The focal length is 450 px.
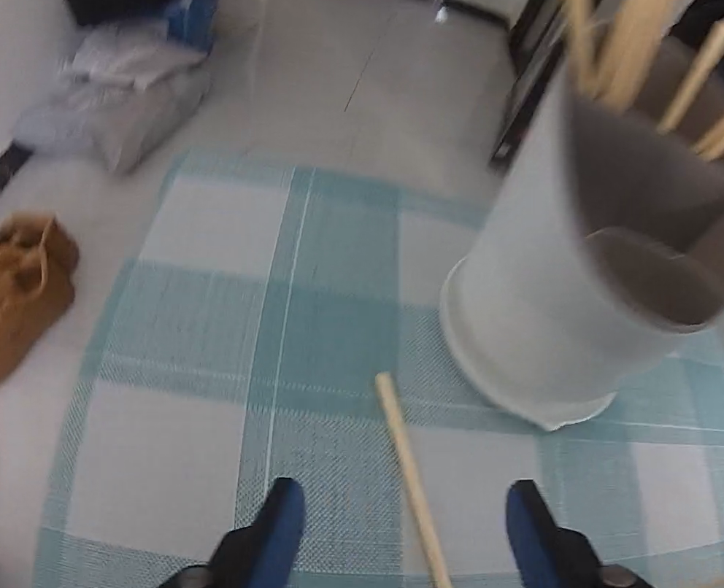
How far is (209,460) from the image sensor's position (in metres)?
0.168

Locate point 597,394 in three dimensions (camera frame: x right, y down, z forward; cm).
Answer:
(10.7, 4.3, 18.1)

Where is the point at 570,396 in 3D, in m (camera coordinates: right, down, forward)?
(0.094, 0.044, 0.184)

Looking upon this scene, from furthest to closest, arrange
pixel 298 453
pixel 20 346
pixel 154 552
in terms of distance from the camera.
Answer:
pixel 20 346, pixel 298 453, pixel 154 552

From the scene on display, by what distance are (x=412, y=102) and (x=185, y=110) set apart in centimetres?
63.3

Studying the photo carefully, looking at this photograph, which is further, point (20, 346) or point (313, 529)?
point (20, 346)

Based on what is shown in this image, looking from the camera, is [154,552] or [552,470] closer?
[154,552]

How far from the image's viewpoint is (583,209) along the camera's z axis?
0.134 meters

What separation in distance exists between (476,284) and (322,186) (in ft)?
0.417

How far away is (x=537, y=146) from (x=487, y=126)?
4.016ft

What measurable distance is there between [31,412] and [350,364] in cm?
61.2

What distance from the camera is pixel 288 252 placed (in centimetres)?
24.3

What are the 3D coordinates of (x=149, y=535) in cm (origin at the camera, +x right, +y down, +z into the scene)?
(-8.6, 8.9, 14.3)

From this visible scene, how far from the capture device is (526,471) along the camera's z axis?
0.194 metres

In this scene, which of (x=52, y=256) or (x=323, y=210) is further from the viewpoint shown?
(x=52, y=256)

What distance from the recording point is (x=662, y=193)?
0.527ft

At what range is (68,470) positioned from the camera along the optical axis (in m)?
0.149

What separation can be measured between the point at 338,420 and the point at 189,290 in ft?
0.323

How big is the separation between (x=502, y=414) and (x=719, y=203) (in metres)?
0.152

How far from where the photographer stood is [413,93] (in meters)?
1.276

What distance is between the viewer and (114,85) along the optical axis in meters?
0.834

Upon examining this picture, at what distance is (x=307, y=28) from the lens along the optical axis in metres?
1.459

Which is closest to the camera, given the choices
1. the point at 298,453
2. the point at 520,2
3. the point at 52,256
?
the point at 298,453
